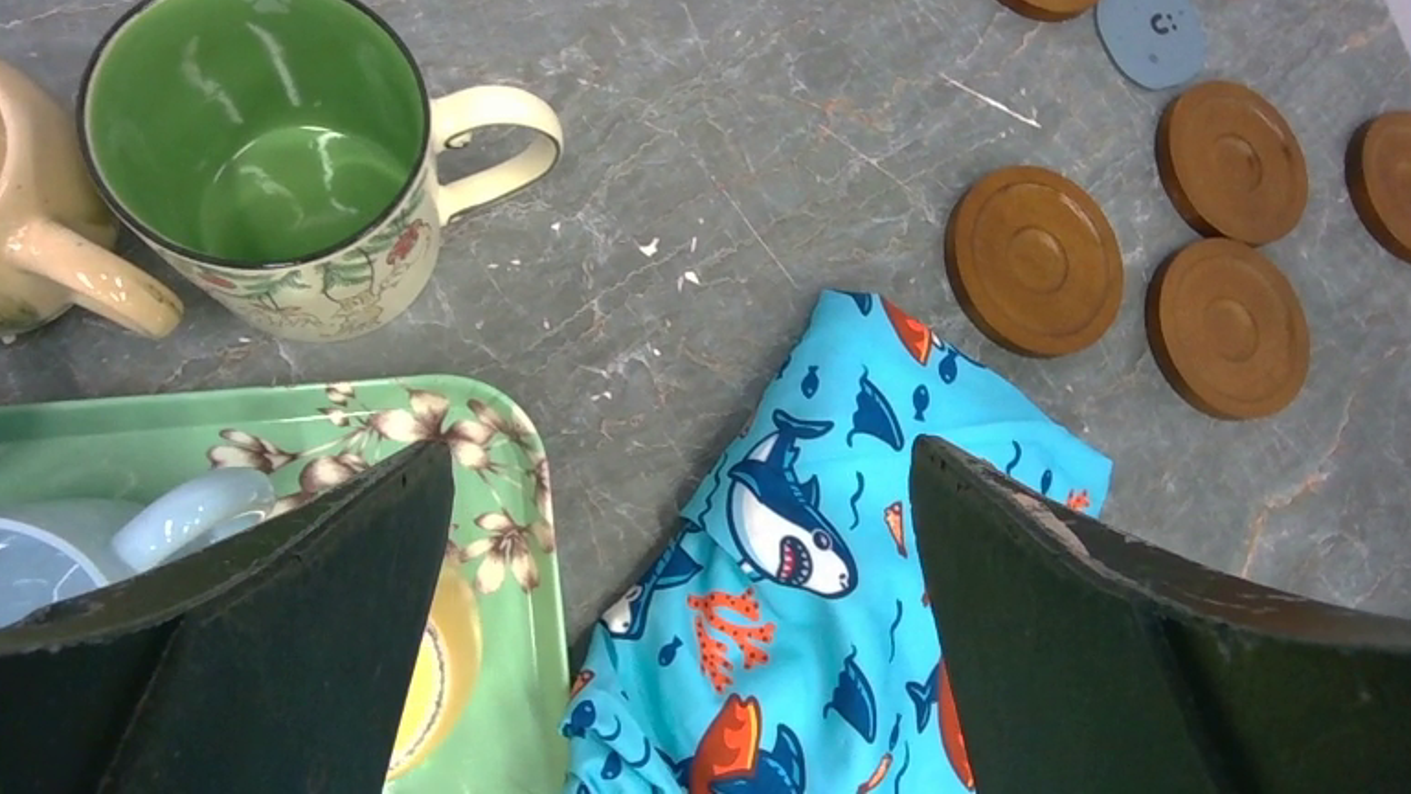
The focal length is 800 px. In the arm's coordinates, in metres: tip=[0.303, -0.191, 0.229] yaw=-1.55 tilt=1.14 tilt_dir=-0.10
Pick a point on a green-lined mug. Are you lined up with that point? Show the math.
Green-lined mug: pixel (265, 131)
Going straight down, the gripper lands at: (559, 511)
Error right in the picture ≈ -0.128 m
Error up in the picture ≈ 0.150 m
Picture right, in the arm's axes = (cos(yaw), sin(yaw)) = (cos(-1.55), sin(-1.55)) = (0.021, -1.000)
Picture up, in the arm's axes = (-sin(yaw), cos(yaw)) = (1.000, 0.021)
Move = error right × picture right + error up × picture up = -0.128 × (0.021, -1.000) + 0.150 × (1.000, 0.021) = (0.147, 0.131) m
Goal = tip + move = (0.303, -0.191) + (0.147, 0.131) = (0.450, -0.060) m
Length of the move = √(0.147² + 0.131²) = 0.197 m
Lined up (within 0.02 m)? 0.197 ≥ 0.02, so no
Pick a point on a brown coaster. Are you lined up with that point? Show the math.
Brown coaster: pixel (1033, 261)
Going straight down, the gripper lands at: (559, 511)
Error right in the picture ≈ 0.256 m
Error up in the picture ≈ 0.136 m
Picture right, in the arm's axes = (cos(yaw), sin(yaw)) = (cos(-1.55), sin(-1.55)) = (0.021, -1.000)
Picture up, in the arm's axes = (-sin(yaw), cos(yaw)) = (1.000, 0.021)
Move = error right × picture right + error up × picture up = 0.256 × (0.021, -1.000) + 0.136 × (1.000, 0.021) = (0.141, -0.253) m
Goal = tip + move = (0.303, -0.191) + (0.141, -0.253) = (0.444, -0.444) m
Length of the move = √(0.141² + (-0.253)²) = 0.290 m
Lined up (within 0.02 m)? 0.290 ≥ 0.02, so no
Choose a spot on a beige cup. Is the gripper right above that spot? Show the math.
Beige cup: pixel (6, 225)
Going straight down, the gripper lands at: (559, 511)
Error right in the picture ≈ -0.183 m
Error up in the picture ≈ 0.082 m
Picture right, in the arm's axes = (cos(yaw), sin(yaw)) = (cos(-1.55), sin(-1.55)) = (0.021, -1.000)
Picture up, in the arm's axes = (-sin(yaw), cos(yaw)) = (1.000, 0.021)
Move = error right × picture right + error up × picture up = -0.183 × (0.021, -1.000) + 0.082 × (1.000, 0.021) = (0.078, 0.185) m
Goal = tip + move = (0.303, -0.191) + (0.078, 0.185) = (0.381, -0.006) m
Length of the move = √(0.078² + 0.185²) = 0.201 m
Lined up (within 0.02 m)? 0.201 ≥ 0.02, so no
